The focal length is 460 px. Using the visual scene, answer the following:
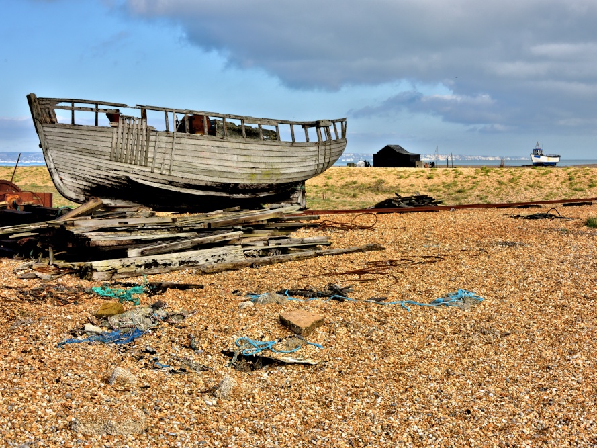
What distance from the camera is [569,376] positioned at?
19.3 feet

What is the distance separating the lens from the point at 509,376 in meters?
5.92

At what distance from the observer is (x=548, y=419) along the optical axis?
4.99 m

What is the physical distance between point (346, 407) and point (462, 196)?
2824cm

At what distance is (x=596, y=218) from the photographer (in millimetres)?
16804

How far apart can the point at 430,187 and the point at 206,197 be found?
2269 centimetres

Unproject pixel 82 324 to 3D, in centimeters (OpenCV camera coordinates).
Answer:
(-349, 163, 750)

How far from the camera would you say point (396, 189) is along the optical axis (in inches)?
1381

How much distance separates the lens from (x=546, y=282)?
9816mm

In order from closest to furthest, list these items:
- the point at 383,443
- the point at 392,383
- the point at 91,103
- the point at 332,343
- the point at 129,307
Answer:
the point at 383,443
the point at 392,383
the point at 332,343
the point at 129,307
the point at 91,103

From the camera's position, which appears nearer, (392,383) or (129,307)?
(392,383)

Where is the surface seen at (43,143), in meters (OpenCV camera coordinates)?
(-8.33, -2.64, 15.19)

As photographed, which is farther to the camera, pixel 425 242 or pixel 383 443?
pixel 425 242

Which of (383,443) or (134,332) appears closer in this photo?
(383,443)

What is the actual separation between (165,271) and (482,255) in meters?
8.27

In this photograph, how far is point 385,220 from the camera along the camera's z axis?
1985 cm

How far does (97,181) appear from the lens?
1535cm

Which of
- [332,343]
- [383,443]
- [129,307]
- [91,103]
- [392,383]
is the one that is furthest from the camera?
[91,103]

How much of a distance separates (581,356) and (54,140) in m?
15.4

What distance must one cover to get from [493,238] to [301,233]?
21.6ft

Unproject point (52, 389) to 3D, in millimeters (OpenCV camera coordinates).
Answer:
(-2836, 1914, 5354)

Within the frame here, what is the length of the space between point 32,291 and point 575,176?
36.0 metres

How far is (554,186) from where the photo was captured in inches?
1257
